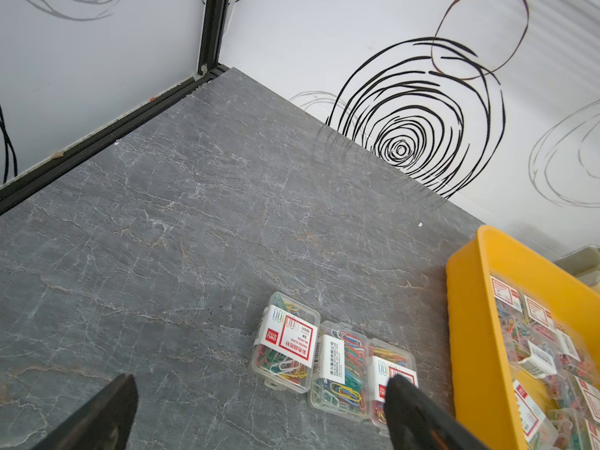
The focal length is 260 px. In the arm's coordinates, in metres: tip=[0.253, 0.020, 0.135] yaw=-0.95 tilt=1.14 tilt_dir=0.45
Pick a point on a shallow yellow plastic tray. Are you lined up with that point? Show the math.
Shallow yellow plastic tray: at (487, 412)
Where the gripper would land if lowered vertically: (200, 413)
Offset right in the image ~ 0.241 m
Offset up in the image ~ 0.002 m
Image right, in the arm's axes = (cos(yaw), sin(yaw)) = (cos(-0.95), sin(-0.95)) = (0.582, -0.813)
Image up, in the arm's axes = (-sin(yaw), cos(yaw)) = (0.813, 0.582)
Move = offset right * image right + offset up * image up = 0.241 * (0.582, -0.813) + 0.002 * (0.813, 0.582) = (0.142, -0.195) m
New position = tip + move = (0.253, 0.020) + (0.142, -0.195) = (0.395, -0.175) m
Length of the move = sqrt(0.142**2 + (-0.195)**2) = 0.241 m
Lined up (within 0.02 m)? 0.241 >= 0.02, so no
